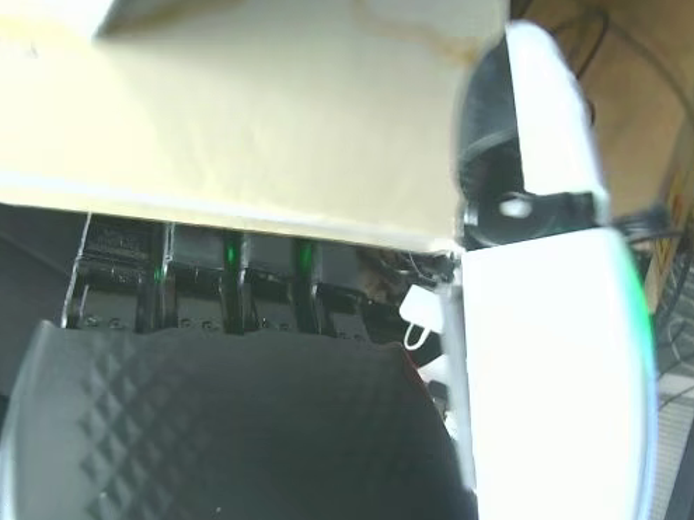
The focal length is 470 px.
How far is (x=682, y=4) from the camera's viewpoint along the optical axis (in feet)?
1.971

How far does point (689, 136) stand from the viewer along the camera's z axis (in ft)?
1.774

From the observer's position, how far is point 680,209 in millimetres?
551

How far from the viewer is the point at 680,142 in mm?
536

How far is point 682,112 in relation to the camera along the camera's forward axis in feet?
1.784

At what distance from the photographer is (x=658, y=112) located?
549 millimetres

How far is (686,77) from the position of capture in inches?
22.05

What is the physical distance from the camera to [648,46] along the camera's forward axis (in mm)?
585

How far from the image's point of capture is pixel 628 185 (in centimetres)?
52.5
